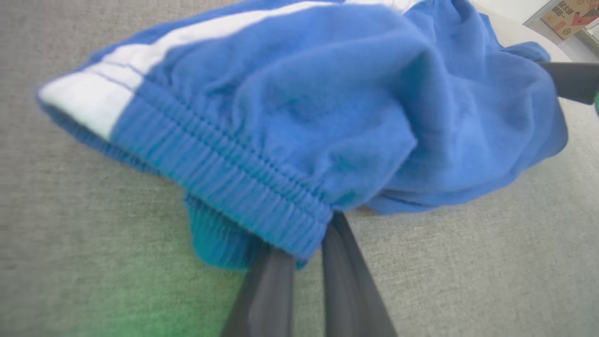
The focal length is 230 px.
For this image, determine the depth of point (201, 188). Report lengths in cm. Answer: 6.2
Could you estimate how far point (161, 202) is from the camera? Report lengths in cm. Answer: 8.1
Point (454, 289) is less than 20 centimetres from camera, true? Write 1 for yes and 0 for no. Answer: 1
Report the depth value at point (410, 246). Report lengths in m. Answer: 0.108
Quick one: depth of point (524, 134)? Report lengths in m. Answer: 0.123
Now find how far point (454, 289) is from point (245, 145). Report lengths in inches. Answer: 4.8
